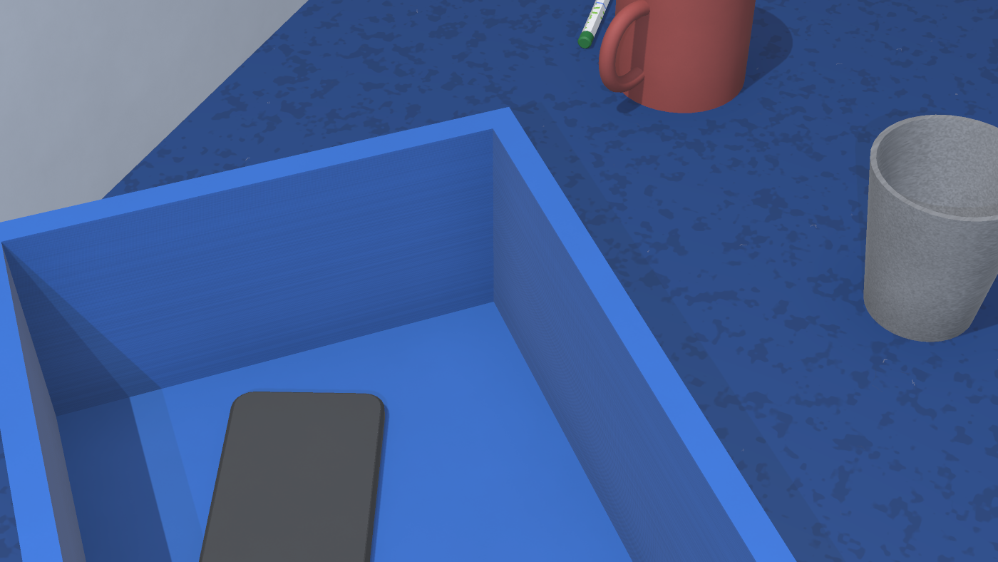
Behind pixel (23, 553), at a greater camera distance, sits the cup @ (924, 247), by nineteen centimetres.
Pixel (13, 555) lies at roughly sixty-eight centimetres from the camera.
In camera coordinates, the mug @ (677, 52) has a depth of eighty-nine centimetres.
